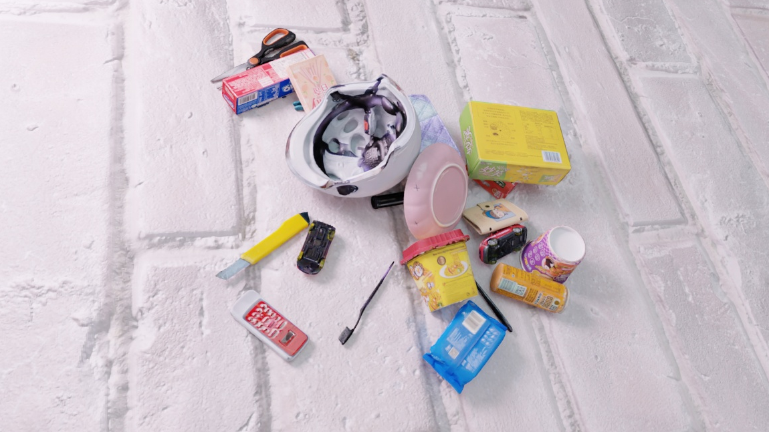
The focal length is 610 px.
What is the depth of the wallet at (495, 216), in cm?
124.2
